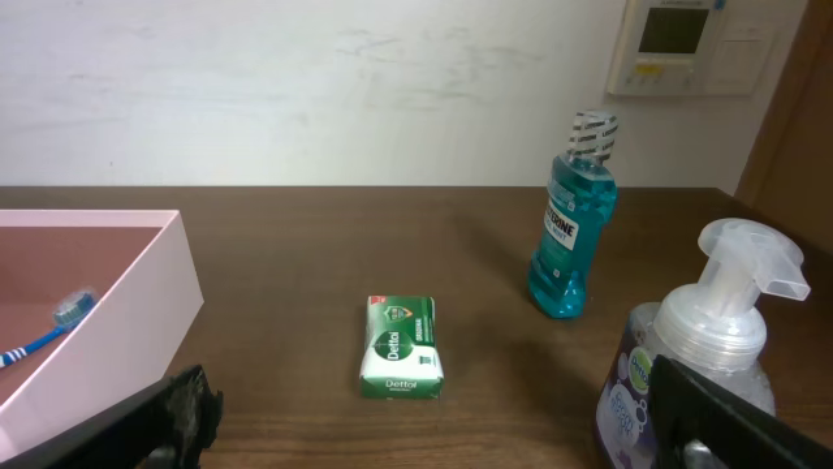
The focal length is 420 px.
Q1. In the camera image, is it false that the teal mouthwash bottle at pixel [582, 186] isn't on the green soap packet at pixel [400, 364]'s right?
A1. yes

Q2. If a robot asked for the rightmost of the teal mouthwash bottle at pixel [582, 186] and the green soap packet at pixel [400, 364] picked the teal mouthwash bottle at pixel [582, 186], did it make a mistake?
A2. no

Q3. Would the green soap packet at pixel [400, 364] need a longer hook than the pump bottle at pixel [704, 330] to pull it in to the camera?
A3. yes

